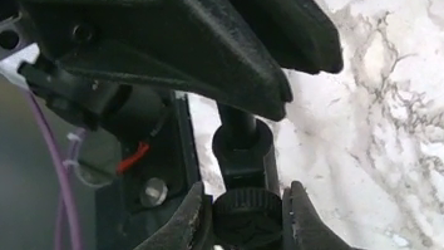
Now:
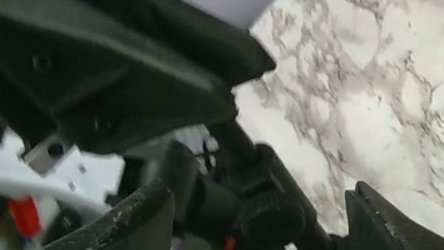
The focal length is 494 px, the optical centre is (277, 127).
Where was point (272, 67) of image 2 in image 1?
moved
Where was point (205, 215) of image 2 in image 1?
[124, 113]
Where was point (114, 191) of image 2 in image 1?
[31, 61]
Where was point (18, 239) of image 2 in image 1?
out of view
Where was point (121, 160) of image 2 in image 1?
hidden
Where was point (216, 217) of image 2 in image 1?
[135, 118]
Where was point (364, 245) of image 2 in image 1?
on the gripper
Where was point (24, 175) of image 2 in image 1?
out of view
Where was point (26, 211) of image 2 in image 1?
out of view
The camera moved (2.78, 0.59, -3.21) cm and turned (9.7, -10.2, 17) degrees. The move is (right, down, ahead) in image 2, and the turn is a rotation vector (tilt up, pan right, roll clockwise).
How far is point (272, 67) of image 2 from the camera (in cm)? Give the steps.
Same point in image 1: it moved, so can't triangulate
Depth by eye ≈ 14.3 cm
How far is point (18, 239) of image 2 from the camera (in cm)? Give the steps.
Same point in image 1: out of view, so can't triangulate
Depth by eye ≈ 235.0 cm
